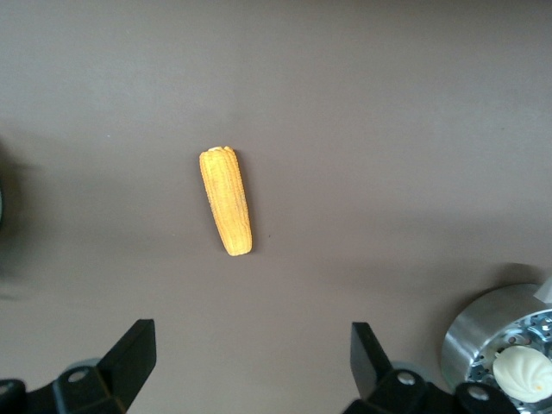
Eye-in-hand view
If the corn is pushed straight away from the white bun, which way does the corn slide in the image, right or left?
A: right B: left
B: left
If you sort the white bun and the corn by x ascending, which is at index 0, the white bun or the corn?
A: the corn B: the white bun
A: the corn
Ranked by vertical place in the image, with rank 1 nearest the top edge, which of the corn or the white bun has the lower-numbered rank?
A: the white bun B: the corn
B: the corn
